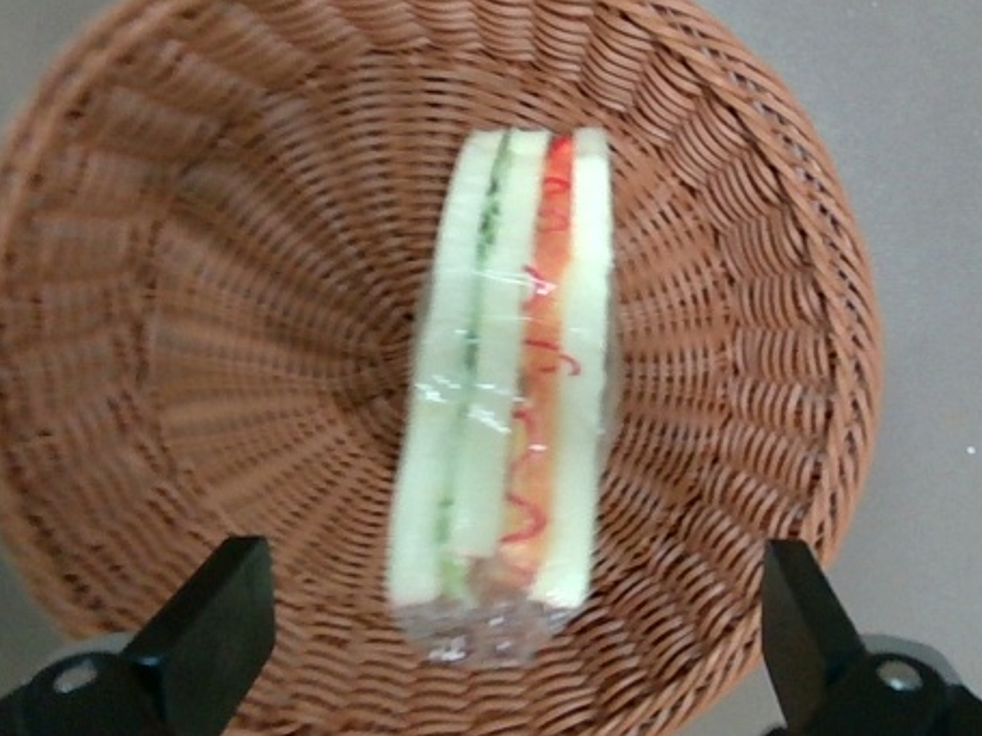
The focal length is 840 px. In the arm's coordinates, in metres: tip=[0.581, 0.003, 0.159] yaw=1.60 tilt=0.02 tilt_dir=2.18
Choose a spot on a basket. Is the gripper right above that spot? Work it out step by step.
Basket: pixel (169, 273)
Where the gripper would land: (532, 473)
Error right in the image: about -0.133 m
Error up in the image: about 0.037 m
Image right, in the arm's axes = (cos(yaw), sin(yaw)) = (cos(1.60), sin(1.60)) = (-0.029, 1.000)
Image up, in the arm's axes = (-sin(yaw), cos(yaw)) = (-1.000, -0.029)
Move = error right * image right + error up * image up = -0.133 * (-0.029, 1.000) + 0.037 * (-1.000, -0.029) = (-0.033, -0.134) m
New position = tip + move = (0.581, 0.003) + (-0.033, -0.134) = (0.548, -0.131) m
Length of the move = sqrt((-0.033)^2 + (-0.134)^2) = 0.138 m
Lined up (within 0.02 m)? 0.138 >= 0.02, so no
